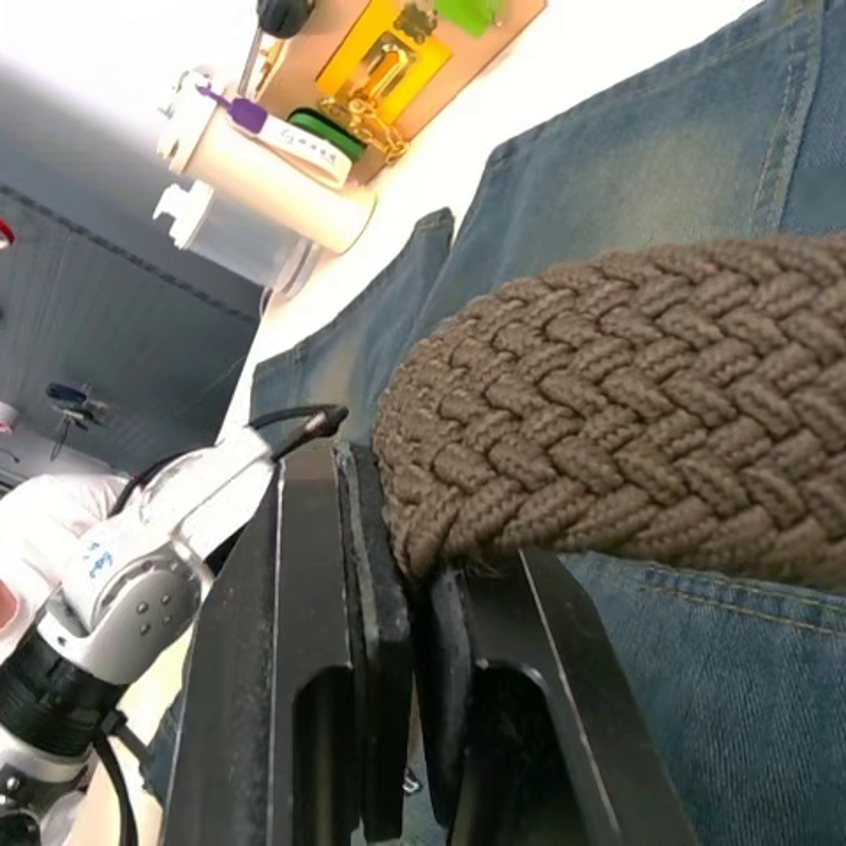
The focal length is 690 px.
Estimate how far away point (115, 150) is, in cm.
92.4
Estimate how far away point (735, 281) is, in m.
0.062
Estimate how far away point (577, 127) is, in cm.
37.9
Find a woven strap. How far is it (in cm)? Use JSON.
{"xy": [682, 406], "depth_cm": 5.9}
